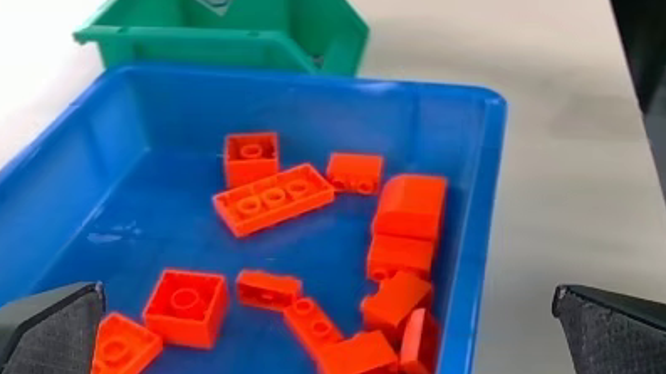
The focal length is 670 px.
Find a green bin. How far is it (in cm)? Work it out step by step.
Position in the image: (287, 19)
Endpoints: (100, 12), (363, 21)
Span in pixels = √((363 − 100)² + (21 − 12)²) = 263 px
Physical span ≈ 18.0 cm
Distance from the camera = focal length × physical span / span in pixels = 670 × 18.0 / 263 = 45.9 cm
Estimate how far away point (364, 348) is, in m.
0.27
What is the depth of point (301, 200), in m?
0.35
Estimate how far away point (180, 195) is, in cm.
37.3
